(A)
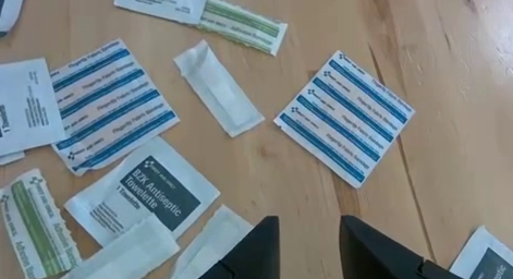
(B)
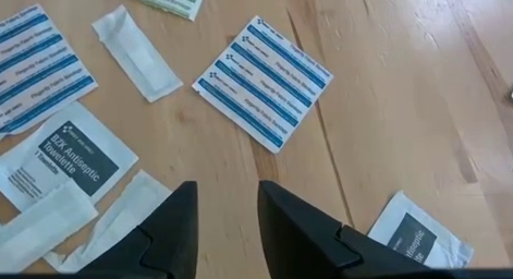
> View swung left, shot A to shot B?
no
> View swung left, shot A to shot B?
no
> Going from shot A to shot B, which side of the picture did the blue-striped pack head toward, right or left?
left
